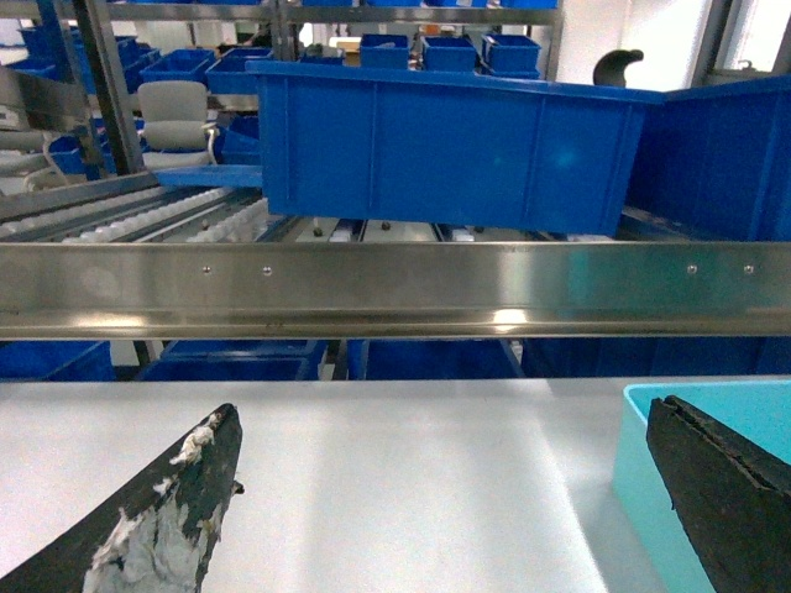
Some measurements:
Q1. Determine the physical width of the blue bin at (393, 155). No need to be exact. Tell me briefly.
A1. Close to 17 cm.

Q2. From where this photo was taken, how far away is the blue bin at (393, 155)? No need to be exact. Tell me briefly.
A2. It's roughly 58 cm from the lens.

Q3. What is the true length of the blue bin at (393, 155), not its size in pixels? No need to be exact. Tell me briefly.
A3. About 43 cm, I think.

